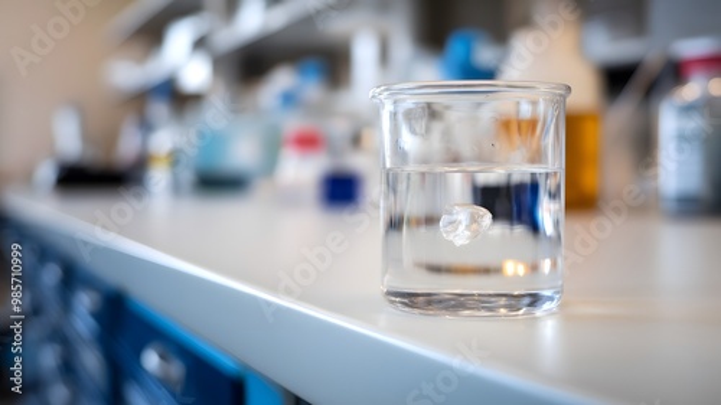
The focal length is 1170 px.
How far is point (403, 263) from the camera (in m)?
0.498
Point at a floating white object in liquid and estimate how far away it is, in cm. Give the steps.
Location: (465, 222)
Endpoints: (441, 228), (492, 215)
Size in the image = √((492 − 441)² + (228 − 215)²) = 53 px
Physical size ≈ 2.2 cm
Depth = focal length × physical size / size in the image = 1170 × 2.2 / 53 = 48.6 cm
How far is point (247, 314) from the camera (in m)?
0.524
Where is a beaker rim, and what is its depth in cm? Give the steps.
Location: (466, 88)
Endpoints: (371, 90), (570, 87)
Size in the image = √((570 − 371)² + (90 − 87)²) = 199 px
Physical size ≈ 8.4 cm
Depth = focal length × physical size / size in the image = 1170 × 8.4 / 199 = 49.4 cm
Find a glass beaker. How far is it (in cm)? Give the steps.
Location: (472, 196)
Endpoints: (469, 81), (475, 314)
Size in the image = √((475 − 469)² + (314 − 81)²) = 233 px
Physical size ≈ 9.9 cm
Depth = focal length × physical size / size in the image = 1170 × 9.9 / 233 = 49.7 cm
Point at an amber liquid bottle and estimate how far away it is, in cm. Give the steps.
Location: (581, 159)
Endpoints: (581, 208), (583, 113)
Size in the image = √((583 − 581)² + (208 − 113)²) = 95 px
Physical size ≈ 7.7 cm
Depth = focal length × physical size / size in the image = 1170 × 7.7 / 95 = 94.8 cm
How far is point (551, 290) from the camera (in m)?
0.484
